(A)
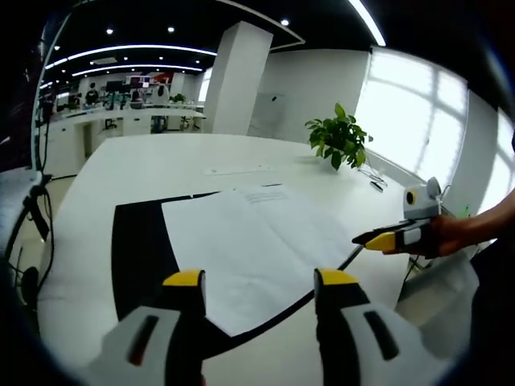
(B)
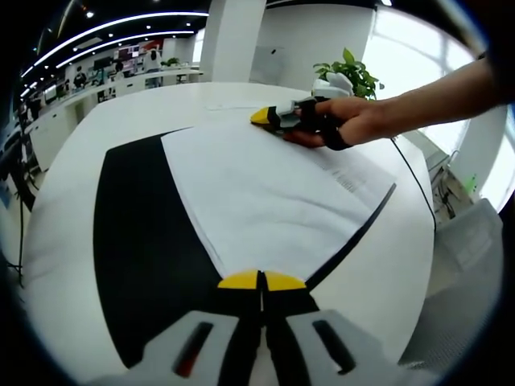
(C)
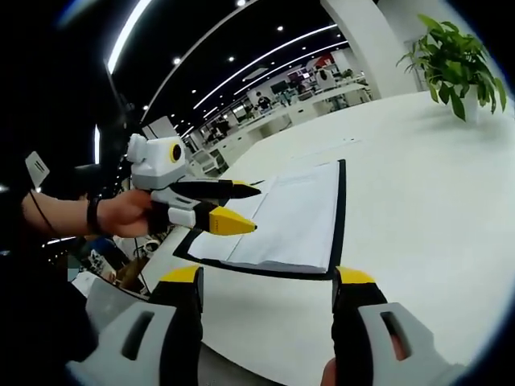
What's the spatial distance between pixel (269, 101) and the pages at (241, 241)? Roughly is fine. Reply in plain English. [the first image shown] I'd say 354 centimetres.
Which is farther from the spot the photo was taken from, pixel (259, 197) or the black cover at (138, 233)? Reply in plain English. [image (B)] Pixel (259, 197) is further.
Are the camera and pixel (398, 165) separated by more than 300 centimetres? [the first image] no
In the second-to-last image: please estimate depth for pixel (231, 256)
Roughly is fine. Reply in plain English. Somewhere near 13 centimetres.
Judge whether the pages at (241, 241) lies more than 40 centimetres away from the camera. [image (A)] no
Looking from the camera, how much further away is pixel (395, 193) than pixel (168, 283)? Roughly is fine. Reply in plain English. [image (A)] Around 87 centimetres deeper.
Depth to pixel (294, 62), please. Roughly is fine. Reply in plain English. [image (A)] Depth: 270 centimetres.
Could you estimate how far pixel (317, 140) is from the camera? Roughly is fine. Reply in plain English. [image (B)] About 25 centimetres from the camera.
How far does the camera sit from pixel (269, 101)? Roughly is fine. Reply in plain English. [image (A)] 318 centimetres or so.
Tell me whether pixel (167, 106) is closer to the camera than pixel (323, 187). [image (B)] no
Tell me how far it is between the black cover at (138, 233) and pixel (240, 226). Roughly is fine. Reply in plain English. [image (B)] Just about 10 centimetres.
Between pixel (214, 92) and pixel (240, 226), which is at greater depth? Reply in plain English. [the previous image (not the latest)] I'd go with pixel (214, 92).
